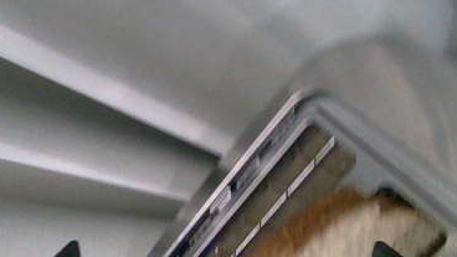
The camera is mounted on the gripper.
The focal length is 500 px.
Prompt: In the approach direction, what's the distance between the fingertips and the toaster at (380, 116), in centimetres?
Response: 13.0

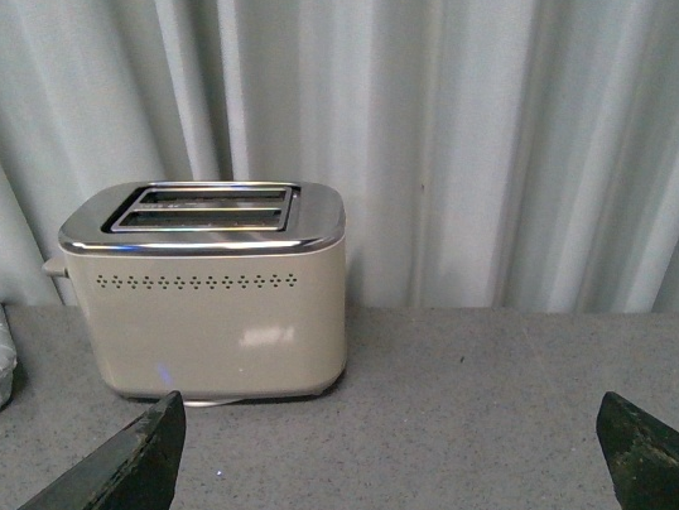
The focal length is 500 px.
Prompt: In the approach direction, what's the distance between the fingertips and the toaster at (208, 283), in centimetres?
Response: 29.0

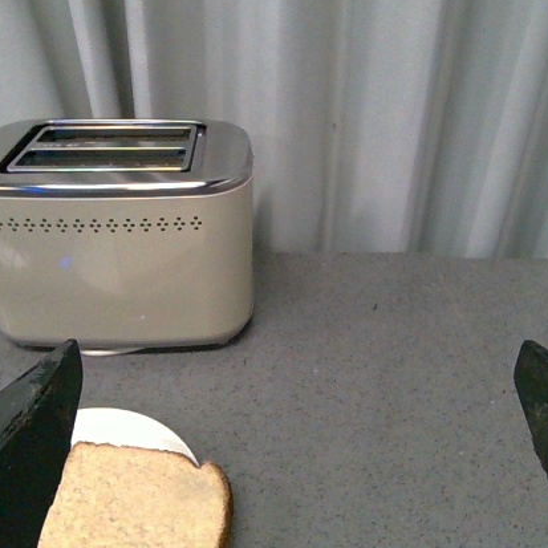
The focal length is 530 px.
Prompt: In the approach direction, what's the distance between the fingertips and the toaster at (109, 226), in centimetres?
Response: 29.3

